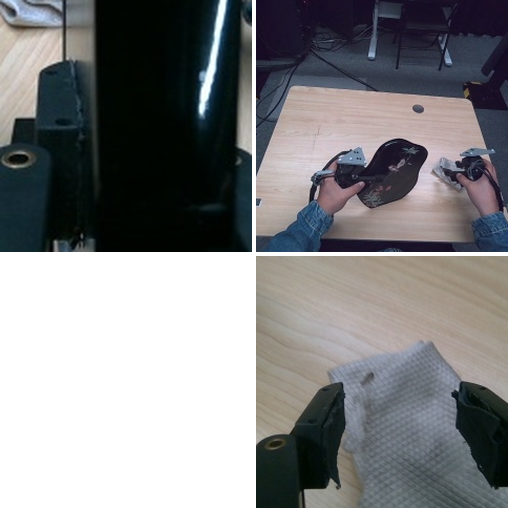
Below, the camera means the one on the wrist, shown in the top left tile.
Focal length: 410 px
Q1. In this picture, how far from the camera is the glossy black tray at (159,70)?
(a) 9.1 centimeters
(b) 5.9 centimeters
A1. b

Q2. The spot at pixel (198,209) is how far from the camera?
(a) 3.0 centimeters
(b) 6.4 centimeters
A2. b

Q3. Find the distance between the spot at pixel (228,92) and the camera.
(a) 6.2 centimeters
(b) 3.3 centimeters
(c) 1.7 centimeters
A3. a

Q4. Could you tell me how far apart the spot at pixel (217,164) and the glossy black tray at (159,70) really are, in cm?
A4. 1.7 centimeters

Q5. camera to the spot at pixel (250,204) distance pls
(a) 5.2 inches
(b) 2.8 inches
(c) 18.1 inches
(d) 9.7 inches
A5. b

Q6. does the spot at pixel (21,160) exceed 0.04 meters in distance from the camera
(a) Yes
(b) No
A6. a

